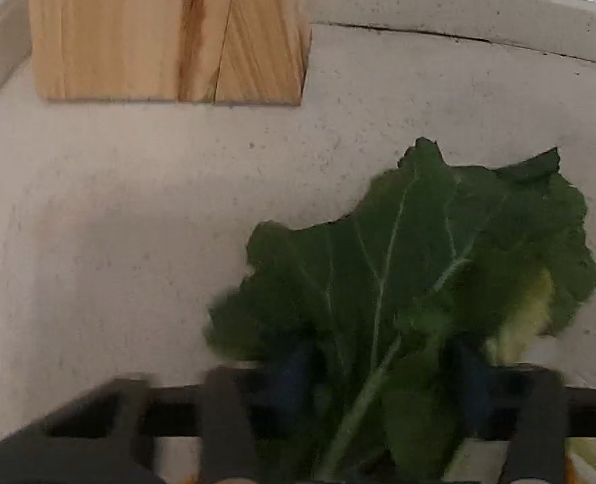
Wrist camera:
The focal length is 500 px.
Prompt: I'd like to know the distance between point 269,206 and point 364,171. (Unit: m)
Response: 0.047 metres

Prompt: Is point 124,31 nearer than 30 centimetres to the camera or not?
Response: yep

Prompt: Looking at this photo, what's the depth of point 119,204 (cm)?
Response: 21.2 centimetres

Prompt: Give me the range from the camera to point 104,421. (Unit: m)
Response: 0.087 metres

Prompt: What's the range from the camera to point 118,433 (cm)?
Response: 7.6 centimetres

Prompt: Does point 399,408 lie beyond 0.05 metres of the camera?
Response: yep

